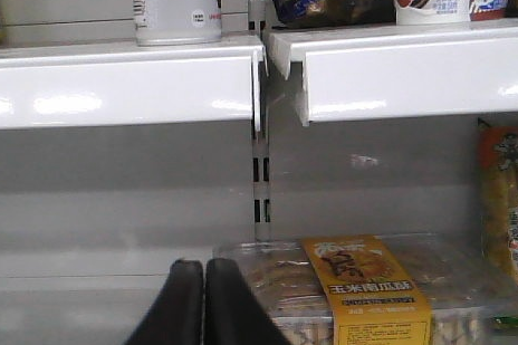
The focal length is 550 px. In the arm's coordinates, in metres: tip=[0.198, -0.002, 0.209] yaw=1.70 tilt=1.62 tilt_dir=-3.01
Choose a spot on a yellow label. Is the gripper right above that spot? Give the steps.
Yellow label: at (371, 304)
Going straight down, the gripper lands: below the picture
Error right in the picture ≈ 0.121 m
Error up in the picture ≈ 0.267 m
Picture right, in the arm's axes = (cos(yaw), sin(yaw)) = (cos(1.70), sin(1.70)) = (-0.129, 0.992)
Picture up, in the arm's axes = (-sin(yaw), cos(yaw)) = (-0.992, -0.129)
Move = error right * picture right + error up * picture up = 0.121 * (-0.129, 0.992) + 0.267 * (-0.992, -0.129) = (-0.280, 0.086) m
New position = tip + move = (0.198, -0.002) + (-0.280, 0.086) = (-0.082, 0.084) m
Distance to move = sqrt((-0.280)^2 + 0.086^2) = 0.293 m
Lined up (within 0.02 m)? 0.293 >= 0.02, so no
